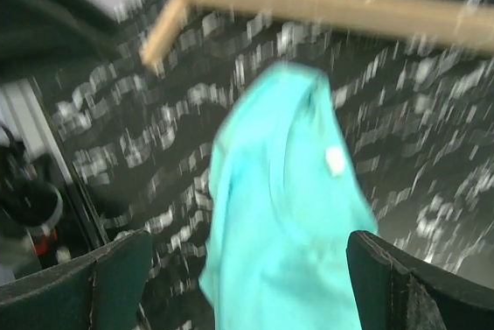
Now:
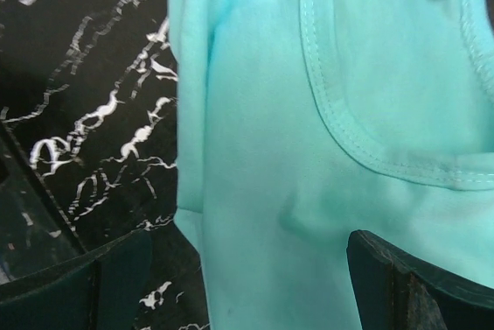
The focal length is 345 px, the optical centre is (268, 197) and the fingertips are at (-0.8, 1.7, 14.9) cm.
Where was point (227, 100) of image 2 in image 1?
[236, 214]
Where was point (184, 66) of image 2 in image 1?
[217, 197]
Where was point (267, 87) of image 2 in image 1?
[255, 209]
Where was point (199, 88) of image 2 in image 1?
[223, 209]
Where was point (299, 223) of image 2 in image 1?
[268, 275]
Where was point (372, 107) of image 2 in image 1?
[303, 221]
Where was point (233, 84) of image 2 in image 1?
[239, 207]
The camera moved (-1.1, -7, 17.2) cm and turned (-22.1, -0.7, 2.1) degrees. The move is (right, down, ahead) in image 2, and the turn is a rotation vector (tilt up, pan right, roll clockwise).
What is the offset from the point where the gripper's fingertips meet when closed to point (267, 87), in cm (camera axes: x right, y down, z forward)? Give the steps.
Match in image 1: (255, 209)
Lens distortion: small
Corrected for the turn = (255, 209) rotated by (22.1, 0.7, -2.1) degrees = (256, 71)
Shift in y = 71 - 87 = -16 px
Pixels from centre = 71 - 197 = -126 px
Depth = (focal length * move down - pixels from centre * move ahead) / shift = (345 * (-7) - (-126) * 17.2) / (-16) = (-2415 - (-2167.2)) / (-16) = -247.8 / (-16) = 15.5 cm
Right of the camera = (x - centre x) * depth / focal length = (267 - 268) * 15.5 / 345 = 0.0 cm
Down from the camera = (y - centre y) * depth / focal length = (87 - 197) * 15.5 / 345 = -4.9 cm
From the fingertips = (right, down, depth) - fingertips = (0.0, -4.9, 15.5) - (-0.8, 1.7, 14.9) = (0.8, -6.6, 0.6) cm
Would the fingertips close on that exact spot? no
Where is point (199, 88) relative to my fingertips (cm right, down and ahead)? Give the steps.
Match in image 1: (223, 209)
Lens distortion: small
Corrected for the turn = (223, 209) rotated by (22.1, 0.7, -2.1) degrees = (223, 73)
Shift in x = 223 - 199 = 24 px
Pixels from centre = 223 - 268 = -45 px
Depth = (focal length * move right - pixels from centre * move ahead) / shift = (345 * (-1.1) - (-45) * 17.2) / 24 = (-379.5 - (-774)) / 24 = 394.5 / 24 = 16.4 cm
Right of the camera = (x - centre x) * depth / focal length = (199 - 268) * 16.4 / 345 = -3.3 cm
Down from the camera = (y - centre y) * depth / focal length = (88 - 197) * 16.4 / 345 = -5.2 cm
From the fingertips = (right, down, depth) - fingertips = (-3.3, -5.2, 16.4) - (-0.8, 1.7, 14.9) = (-2.5, -6.9, 1.5) cm
Would the fingertips close on that exact spot? no
